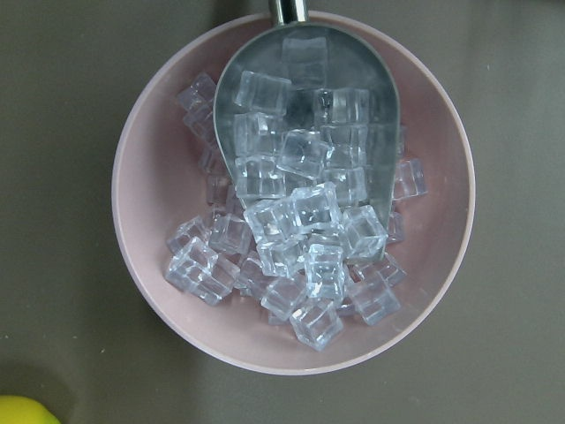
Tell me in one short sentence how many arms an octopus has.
An octopus has eight arms.
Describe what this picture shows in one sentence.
A pink bowl full of clear cubes sits on a grey-brown surface with a metal scoop resting in it, and part of something yellow shows in the bottom-left corner.
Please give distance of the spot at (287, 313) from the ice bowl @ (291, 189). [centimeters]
7.6
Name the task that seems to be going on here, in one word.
Scooping
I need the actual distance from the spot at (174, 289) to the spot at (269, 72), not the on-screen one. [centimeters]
14.0
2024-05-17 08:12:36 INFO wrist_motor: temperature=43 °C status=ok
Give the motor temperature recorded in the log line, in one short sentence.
The recorded motor temperature is 43 °C.
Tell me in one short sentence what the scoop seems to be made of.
The scoop seems to be made of metal.
